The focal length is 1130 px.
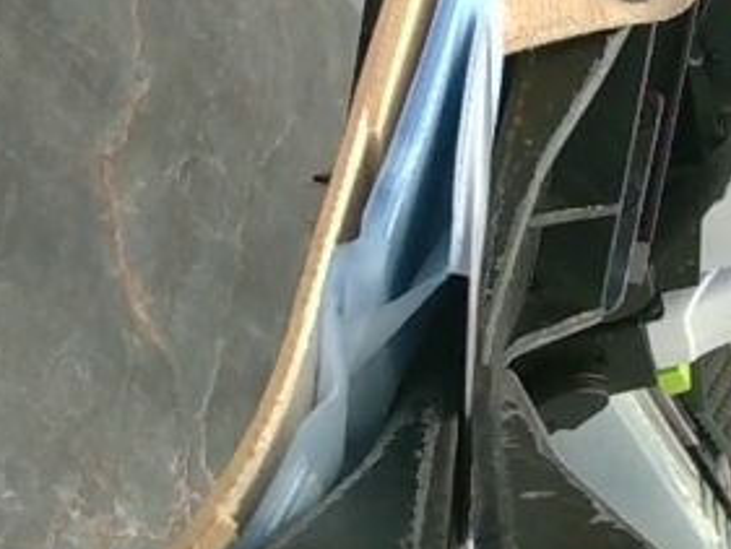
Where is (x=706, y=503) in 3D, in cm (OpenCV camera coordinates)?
(30.8, 20.6, 99.0)

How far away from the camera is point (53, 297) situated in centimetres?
38.8

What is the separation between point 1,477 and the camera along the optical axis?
1.129 feet

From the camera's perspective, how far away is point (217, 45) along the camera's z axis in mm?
539

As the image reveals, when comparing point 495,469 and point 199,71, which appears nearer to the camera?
point 495,469

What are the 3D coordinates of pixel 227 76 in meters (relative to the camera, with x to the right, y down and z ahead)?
(-0.064, -0.094, 0.539)

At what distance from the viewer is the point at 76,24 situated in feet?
1.482

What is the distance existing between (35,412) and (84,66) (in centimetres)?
14.9

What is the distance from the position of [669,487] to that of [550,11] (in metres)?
0.773

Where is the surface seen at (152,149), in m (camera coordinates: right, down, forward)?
(-0.085, -0.051, 0.466)

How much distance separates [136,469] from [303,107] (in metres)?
0.254

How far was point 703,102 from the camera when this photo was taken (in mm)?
314

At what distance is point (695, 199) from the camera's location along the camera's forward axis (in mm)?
351

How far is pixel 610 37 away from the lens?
209mm

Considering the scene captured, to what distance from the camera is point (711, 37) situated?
301mm

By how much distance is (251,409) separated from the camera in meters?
0.461

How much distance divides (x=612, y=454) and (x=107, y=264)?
1.663ft

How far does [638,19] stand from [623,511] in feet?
2.141
